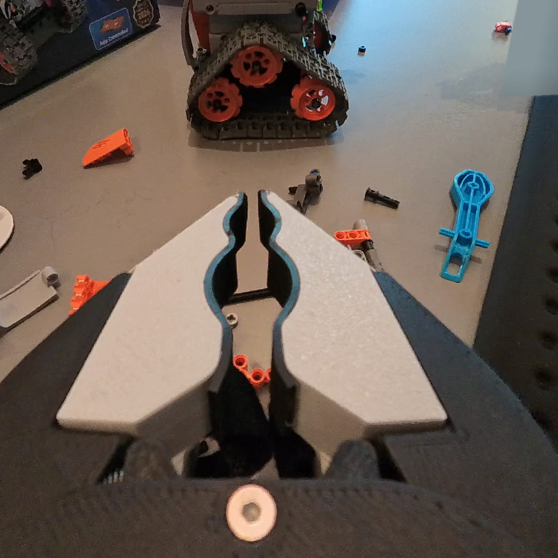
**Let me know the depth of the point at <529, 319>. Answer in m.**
Depth: 0.21 metres.

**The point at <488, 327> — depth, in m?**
The point at <488, 327> sits about 0.22 metres away.

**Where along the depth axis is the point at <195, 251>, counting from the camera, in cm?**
I'd estimate 10 centimetres.

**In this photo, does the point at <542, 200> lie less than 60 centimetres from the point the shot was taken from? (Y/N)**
Y.

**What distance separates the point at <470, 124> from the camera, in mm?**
Its depth is about 334 millimetres.

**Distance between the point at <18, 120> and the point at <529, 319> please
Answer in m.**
Approximately 0.41 metres.

